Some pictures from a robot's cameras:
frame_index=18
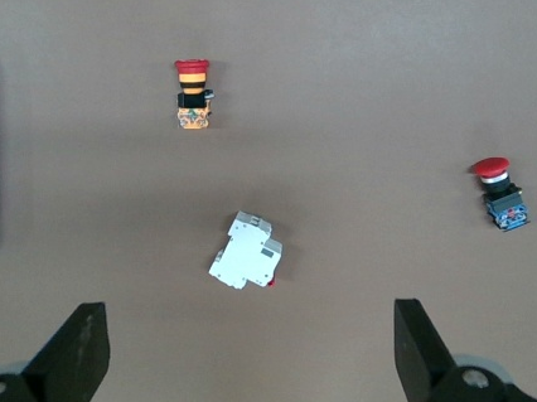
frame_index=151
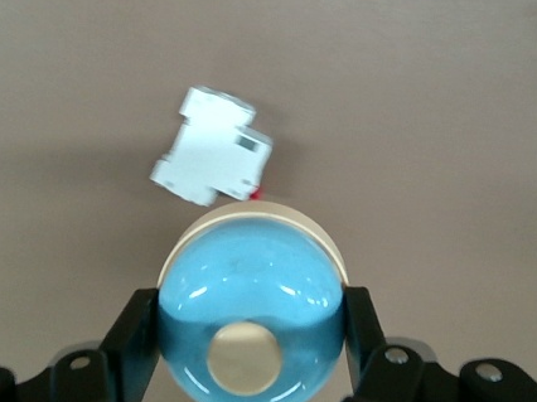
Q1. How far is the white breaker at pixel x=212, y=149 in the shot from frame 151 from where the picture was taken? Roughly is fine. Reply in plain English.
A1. Relative to the camera, the white breaker at pixel x=212, y=149 in the shot from frame 151 sits at a depth of 0.34 metres.

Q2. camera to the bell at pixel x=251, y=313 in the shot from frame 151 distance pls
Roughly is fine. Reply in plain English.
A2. The bell at pixel x=251, y=313 in the shot from frame 151 has a depth from the camera of 0.13 metres.

